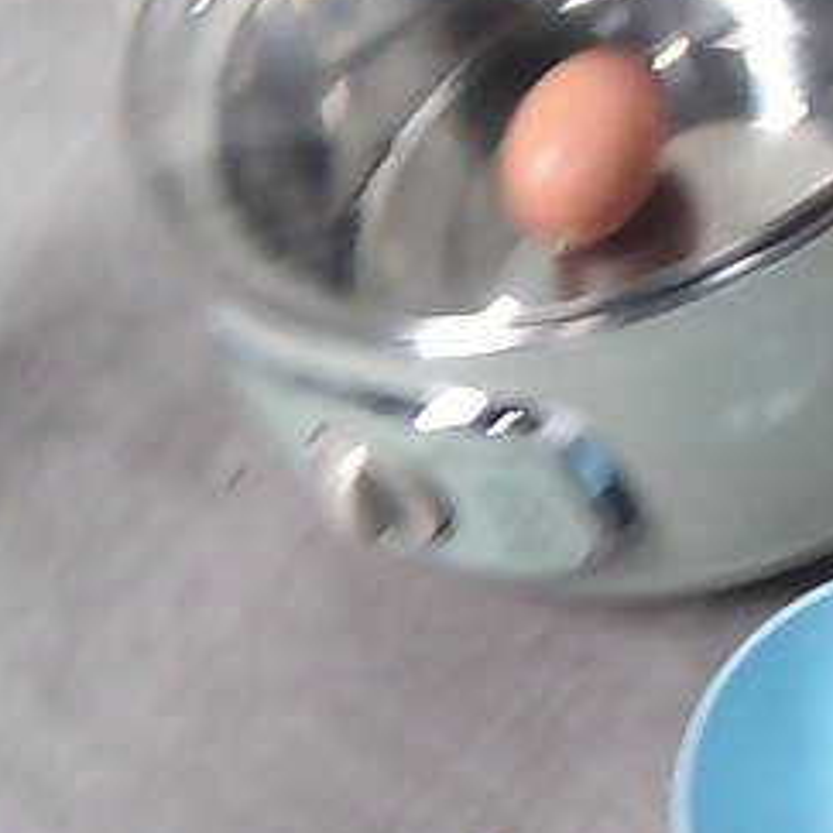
Question: The egg at (x=584, y=145) width? In cm, please.
Answer: 5.3 centimeters

